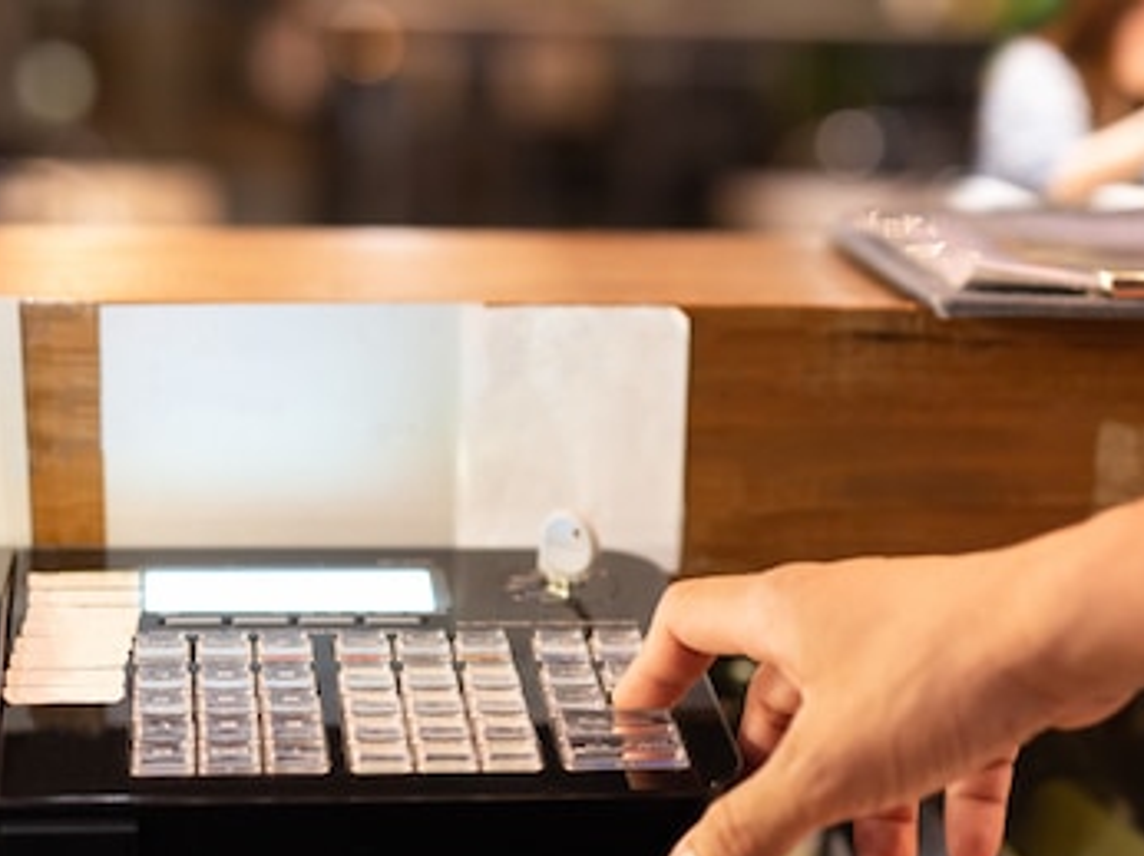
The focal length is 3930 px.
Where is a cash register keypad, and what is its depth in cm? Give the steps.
Position in the image: (385, 702)
Endpoints: (133, 702), (669, 715)
Apparent span = sqrt((669 - 133)^2 + (715 - 702)^2) = 536 px
True span ≈ 17.5 cm
Distance = focal length * true span / apparent span = 3930 * 17.5 / 536 = 128.3 cm
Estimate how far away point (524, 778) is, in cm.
124.4
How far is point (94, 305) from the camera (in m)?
1.416
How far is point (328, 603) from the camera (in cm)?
135.8
